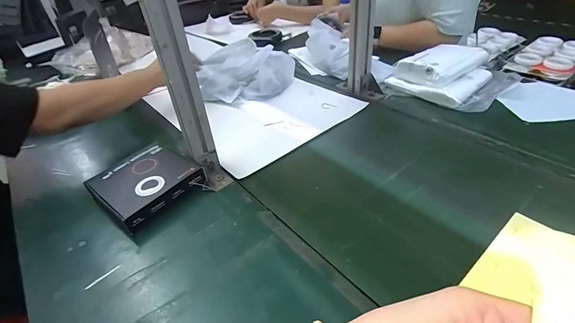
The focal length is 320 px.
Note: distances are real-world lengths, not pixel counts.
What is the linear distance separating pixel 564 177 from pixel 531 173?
0.045 m

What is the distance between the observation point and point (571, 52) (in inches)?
75.12

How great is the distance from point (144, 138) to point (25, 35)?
117.5 centimetres

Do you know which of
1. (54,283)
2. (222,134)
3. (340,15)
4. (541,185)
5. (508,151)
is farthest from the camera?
(340,15)

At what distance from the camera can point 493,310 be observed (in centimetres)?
17.3

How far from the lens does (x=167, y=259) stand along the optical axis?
18.28 inches

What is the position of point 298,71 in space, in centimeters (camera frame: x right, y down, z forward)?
(3.2, -27.7, 97.6)

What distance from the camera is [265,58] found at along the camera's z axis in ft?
3.017

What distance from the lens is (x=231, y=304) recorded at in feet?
1.331

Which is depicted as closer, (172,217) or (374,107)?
(172,217)

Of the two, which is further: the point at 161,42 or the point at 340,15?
the point at 340,15

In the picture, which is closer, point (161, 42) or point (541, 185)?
point (161, 42)

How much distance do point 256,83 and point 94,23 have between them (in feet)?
1.483

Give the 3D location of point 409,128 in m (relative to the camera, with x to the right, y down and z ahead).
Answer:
(0.259, -0.071, 0.675)

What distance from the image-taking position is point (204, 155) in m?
0.588

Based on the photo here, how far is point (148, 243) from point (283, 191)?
233 mm

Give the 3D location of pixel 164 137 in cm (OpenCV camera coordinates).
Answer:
(-28.9, -5.5, 74.6)

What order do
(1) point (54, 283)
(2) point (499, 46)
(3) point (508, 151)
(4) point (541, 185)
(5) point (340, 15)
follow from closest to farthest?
(1) point (54, 283)
(4) point (541, 185)
(3) point (508, 151)
(5) point (340, 15)
(2) point (499, 46)

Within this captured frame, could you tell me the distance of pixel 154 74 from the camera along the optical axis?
78.2cm

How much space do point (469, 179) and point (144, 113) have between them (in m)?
0.730

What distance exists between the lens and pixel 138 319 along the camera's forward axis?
39.5cm

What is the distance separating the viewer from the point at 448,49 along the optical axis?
2.640ft

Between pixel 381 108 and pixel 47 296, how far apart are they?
704 millimetres
